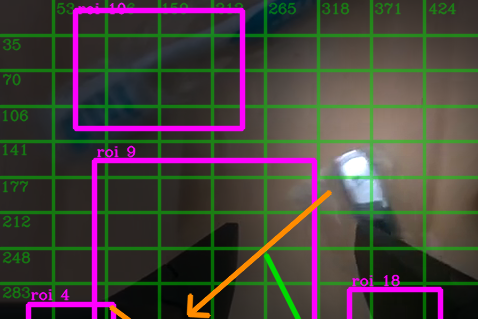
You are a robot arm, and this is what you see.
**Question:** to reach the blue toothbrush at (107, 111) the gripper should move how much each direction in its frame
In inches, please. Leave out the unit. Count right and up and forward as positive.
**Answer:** [-2.5, 1.5, 0.6]

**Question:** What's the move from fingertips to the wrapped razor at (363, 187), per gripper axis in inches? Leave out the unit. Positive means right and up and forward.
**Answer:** [0.9, 0.4, 0.7]

